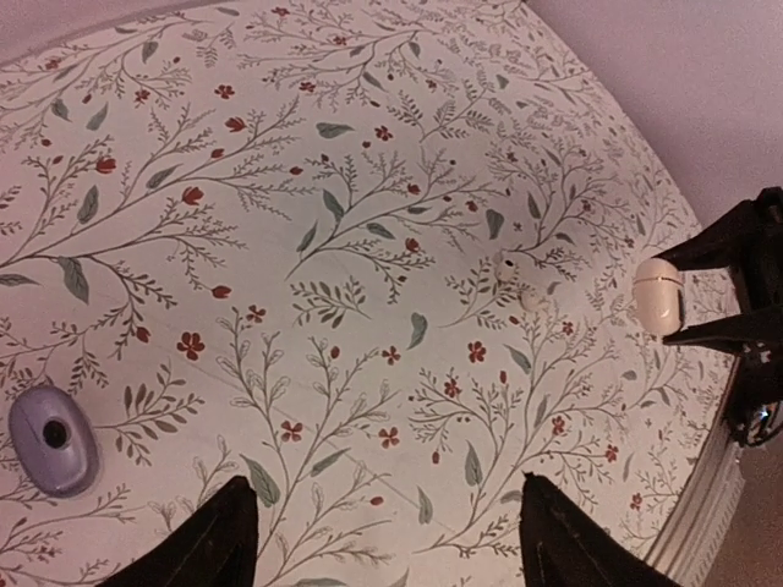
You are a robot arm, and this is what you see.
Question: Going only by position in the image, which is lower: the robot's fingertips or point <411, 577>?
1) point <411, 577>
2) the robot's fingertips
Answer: 1) point <411, 577>

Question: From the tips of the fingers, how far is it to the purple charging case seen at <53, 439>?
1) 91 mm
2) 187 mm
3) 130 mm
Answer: 2) 187 mm

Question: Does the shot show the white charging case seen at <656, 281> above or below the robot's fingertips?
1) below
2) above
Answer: 2) above

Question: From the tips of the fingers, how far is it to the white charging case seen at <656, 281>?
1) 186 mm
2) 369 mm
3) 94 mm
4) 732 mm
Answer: 1) 186 mm

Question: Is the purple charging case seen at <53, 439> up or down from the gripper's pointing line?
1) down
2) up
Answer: 1) down

